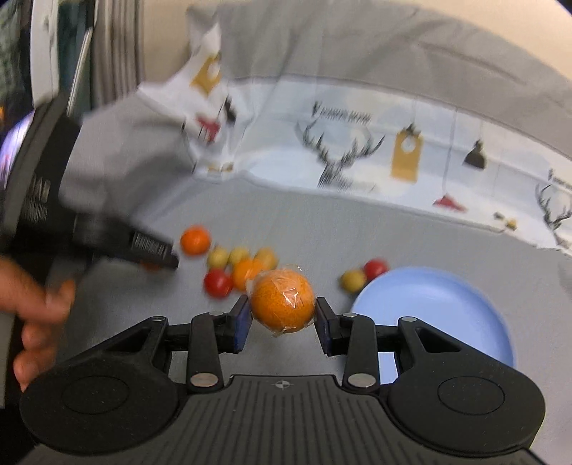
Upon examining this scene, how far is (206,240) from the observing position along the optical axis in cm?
32.8

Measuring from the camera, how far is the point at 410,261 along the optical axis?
1.139ft

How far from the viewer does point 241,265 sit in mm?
288

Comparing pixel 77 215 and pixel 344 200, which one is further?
pixel 344 200

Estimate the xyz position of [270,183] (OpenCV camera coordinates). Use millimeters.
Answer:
(-24, -106, 494)

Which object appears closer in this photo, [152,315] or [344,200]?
[152,315]

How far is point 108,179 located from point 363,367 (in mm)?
351

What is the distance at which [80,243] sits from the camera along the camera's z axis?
0.12m

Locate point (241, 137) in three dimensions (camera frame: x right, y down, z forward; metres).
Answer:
(-0.100, -0.241, 0.594)

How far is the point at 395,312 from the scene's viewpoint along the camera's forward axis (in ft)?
0.87

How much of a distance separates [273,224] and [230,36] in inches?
19.92

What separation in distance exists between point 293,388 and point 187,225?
0.36 meters

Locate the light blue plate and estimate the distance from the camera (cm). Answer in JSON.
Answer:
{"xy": [446, 315], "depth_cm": 26.2}

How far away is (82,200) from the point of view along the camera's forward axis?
260 millimetres

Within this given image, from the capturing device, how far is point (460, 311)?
0.863 ft

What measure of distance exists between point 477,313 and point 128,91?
113.2cm

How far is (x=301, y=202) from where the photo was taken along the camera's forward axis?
45.3 cm

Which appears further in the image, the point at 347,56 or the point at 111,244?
the point at 347,56
